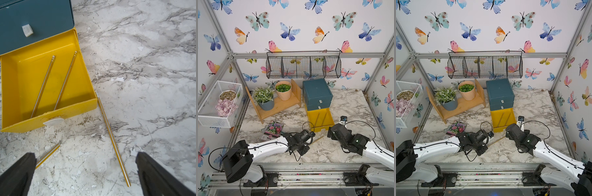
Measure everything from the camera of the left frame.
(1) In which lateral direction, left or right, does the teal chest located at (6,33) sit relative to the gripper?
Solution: left
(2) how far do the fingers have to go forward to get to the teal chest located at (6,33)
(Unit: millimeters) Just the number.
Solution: 174
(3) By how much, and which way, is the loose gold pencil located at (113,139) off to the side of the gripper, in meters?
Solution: 0.06 right
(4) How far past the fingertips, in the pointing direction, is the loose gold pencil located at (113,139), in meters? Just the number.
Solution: 0.10
